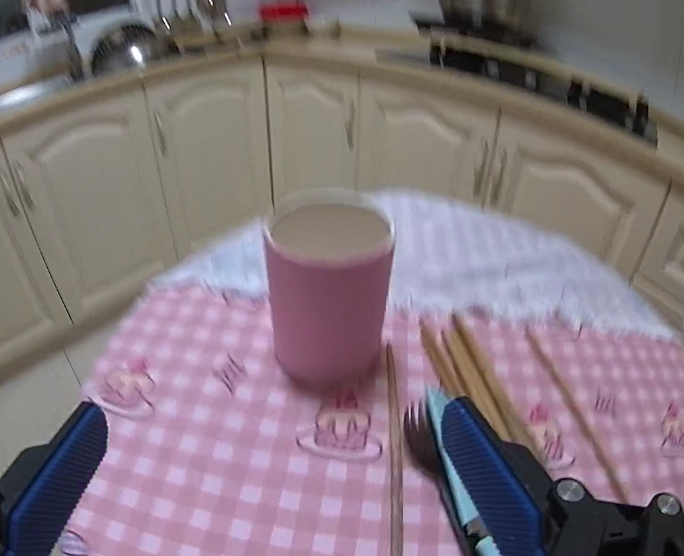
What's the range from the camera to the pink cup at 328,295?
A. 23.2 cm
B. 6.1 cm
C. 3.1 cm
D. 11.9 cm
A.
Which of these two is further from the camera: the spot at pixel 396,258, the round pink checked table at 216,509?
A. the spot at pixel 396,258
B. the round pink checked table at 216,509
A.
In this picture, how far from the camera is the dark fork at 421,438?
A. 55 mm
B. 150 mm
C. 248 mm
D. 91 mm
C.
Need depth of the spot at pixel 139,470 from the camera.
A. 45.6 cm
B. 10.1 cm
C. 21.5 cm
C.
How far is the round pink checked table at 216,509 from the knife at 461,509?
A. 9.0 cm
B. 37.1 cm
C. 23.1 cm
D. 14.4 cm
D.
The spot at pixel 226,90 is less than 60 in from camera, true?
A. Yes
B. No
A.
